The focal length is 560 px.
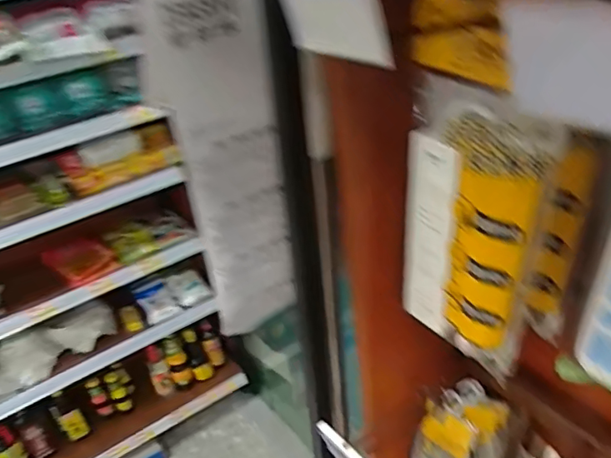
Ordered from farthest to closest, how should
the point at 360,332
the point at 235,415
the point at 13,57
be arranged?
the point at 235,415
the point at 13,57
the point at 360,332

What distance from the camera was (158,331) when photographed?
1.828 metres

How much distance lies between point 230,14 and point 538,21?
10.93 inches

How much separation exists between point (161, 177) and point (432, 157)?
1271 millimetres

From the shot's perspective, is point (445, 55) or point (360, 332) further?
point (360, 332)

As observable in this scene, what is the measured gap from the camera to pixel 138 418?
1.909 m

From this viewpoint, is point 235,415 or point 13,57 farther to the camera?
point 235,415

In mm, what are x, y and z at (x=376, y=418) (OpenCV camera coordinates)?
(89, 237, 676)

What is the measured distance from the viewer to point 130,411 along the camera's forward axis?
76.15 inches

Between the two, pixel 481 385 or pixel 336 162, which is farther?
pixel 481 385

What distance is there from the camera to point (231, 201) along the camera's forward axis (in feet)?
1.608

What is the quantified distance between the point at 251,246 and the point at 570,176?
27.7 cm

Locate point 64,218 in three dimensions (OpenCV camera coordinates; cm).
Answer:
(-62.0, -2.2, 151.2)

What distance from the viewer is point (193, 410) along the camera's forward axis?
6.514ft

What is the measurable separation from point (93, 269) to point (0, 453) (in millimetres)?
655

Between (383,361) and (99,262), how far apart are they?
1.231m

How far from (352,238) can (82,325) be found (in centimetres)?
138.6

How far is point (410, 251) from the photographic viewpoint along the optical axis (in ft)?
1.665

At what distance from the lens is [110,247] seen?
5.966ft

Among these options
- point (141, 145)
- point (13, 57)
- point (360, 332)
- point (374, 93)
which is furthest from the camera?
point (141, 145)

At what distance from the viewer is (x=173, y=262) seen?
1.752 m

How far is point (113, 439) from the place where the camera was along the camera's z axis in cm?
186.3

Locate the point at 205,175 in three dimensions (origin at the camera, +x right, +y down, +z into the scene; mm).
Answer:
(-80, -42, 468)
